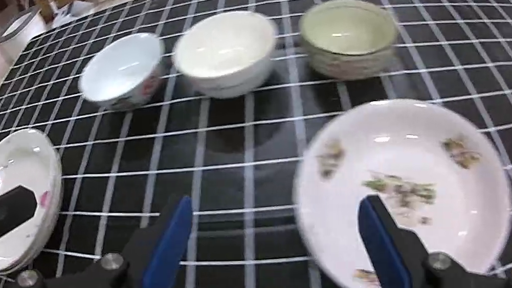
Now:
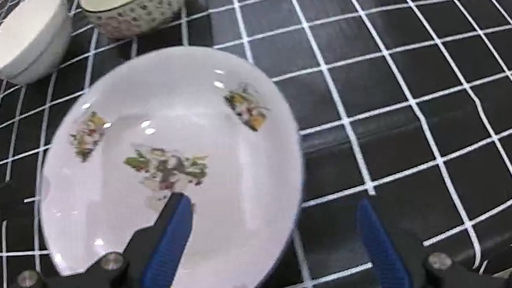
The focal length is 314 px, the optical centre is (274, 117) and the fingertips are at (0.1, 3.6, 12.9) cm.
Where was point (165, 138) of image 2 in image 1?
[398, 168]
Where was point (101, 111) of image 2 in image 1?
[344, 140]
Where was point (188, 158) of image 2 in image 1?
[420, 185]
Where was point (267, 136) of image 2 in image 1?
[477, 174]
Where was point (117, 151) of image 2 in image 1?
[355, 175]
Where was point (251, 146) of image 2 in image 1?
[465, 181]
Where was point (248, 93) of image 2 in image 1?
[463, 141]
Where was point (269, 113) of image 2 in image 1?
[481, 157]
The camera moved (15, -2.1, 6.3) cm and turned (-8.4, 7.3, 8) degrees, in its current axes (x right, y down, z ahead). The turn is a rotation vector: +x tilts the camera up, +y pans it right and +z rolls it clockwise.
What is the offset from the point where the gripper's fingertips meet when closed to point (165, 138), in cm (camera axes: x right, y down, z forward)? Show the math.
Match in image 1: (398, 168)
Lens distortion: too large to triangulate
Depth by eye ≈ 20.3 cm
Right of the camera ≈ -7.4 cm
Down from the camera ≈ 1.4 cm
Offset = (right, down, depth) - fingertips = (-7.4, 1.4, 20.3) - (0.1, 3.6, 12.9) = (-7.5, -2.2, 7.4) cm
If I closed now, would that point be between the fingertips? no
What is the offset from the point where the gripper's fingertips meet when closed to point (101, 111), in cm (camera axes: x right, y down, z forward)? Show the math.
Match in image 1: (344, 140)
Lens distortion: too large to triangulate
Depth by eye ≈ 20.3 cm
Right of the camera ≈ -12.6 cm
Down from the camera ≈ -0.4 cm
Offset = (right, down, depth) - fingertips = (-12.6, -0.4, 20.3) - (0.1, 3.6, 12.9) = (-12.7, -4.0, 7.4) cm
If I closed now, would that point be between the fingertips? no
